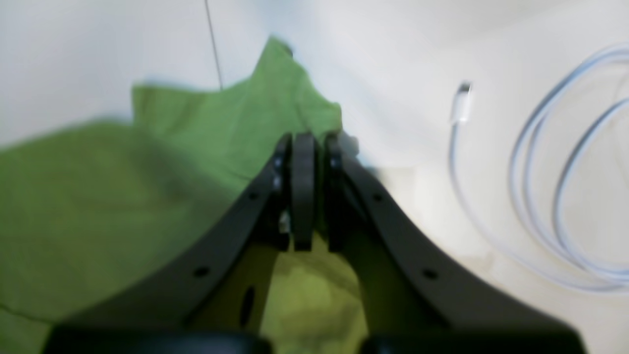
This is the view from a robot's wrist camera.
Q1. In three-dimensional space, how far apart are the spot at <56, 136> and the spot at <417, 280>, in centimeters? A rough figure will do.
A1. 27 centimeters

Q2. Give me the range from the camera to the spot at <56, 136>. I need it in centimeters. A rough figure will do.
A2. 21 centimeters

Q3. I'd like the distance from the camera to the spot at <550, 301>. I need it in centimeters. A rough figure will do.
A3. 20 centimeters

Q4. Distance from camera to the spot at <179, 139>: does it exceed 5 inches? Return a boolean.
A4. true

